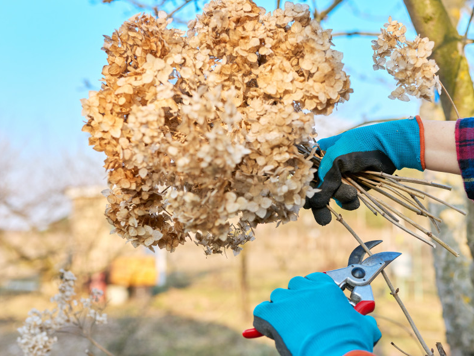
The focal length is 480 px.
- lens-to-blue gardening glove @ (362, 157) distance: 22 inches
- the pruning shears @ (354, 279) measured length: 8 inches
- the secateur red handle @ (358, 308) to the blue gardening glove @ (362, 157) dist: 7 inches
